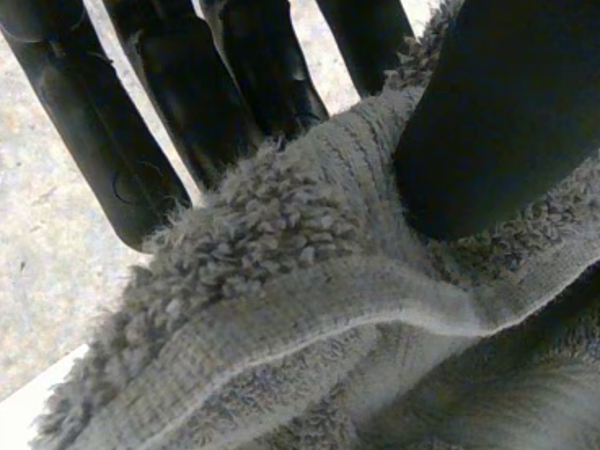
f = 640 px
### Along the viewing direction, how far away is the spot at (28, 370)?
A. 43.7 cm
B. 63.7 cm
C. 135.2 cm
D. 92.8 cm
B. 63.7 cm

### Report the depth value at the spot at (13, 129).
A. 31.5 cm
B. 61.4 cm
B. 61.4 cm

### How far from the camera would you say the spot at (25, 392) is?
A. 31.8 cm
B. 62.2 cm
B. 62.2 cm

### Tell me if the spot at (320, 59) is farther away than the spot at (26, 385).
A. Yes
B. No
A. Yes

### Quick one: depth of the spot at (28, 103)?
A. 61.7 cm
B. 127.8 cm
A. 61.7 cm

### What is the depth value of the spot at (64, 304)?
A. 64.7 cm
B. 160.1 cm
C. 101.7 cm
A. 64.7 cm

